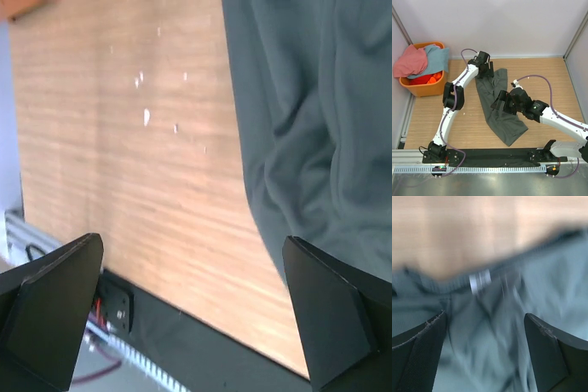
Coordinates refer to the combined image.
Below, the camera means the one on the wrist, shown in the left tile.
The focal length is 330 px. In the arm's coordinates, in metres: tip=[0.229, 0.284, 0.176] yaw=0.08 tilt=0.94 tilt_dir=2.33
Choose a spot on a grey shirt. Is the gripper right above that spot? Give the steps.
Grey shirt: at (358, 128)
Where the gripper would land: (316, 199)
Error right in the picture ≈ 0.026 m
Error up in the picture ≈ 0.054 m
Picture right, in the arm's axes = (cos(yaw), sin(yaw)) = (cos(0.08), sin(0.08)) = (0.997, 0.080)
Picture up, in the arm's axes = (-sin(yaw), cos(yaw)) = (-0.080, 0.997)
Move = error right · picture right + error up · picture up = 0.026 · (0.997, 0.080) + 0.054 · (-0.080, 0.997) = (0.022, 0.056) m
New position = tip + move = (0.229, 0.284) + (0.022, 0.056) = (0.251, 0.340) m
Length of the move = √(0.022² + 0.056²) = 0.060 m
Lined up (within 0.02 m)? 0.060 ≥ 0.02, so no
